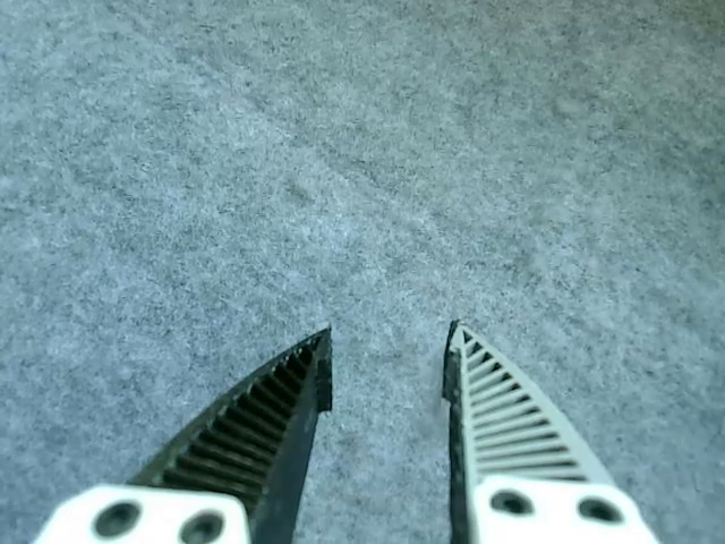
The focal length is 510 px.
I'd like the distance from the camera to pixel (x=52, y=64). Roughly is fine.
Answer:
0.20 m from the camera.
Does pixel (x=480, y=82) sit beyond the 0.13 m mark from the camera?
Answer:
yes
Camera-to-pixel (x=282, y=411) range? Roughly is fine.
Answer:
Its depth is about 0.10 m.
Judging from the image, how far is pixel (x=52, y=64) from pixel (x=212, y=346)? Roughly is fine.
Answer:
roughly 0.13 m
Which is the more distant of pixel (x=580, y=189) and pixel (x=399, y=306)?
Answer:
Looks like pixel (x=580, y=189).
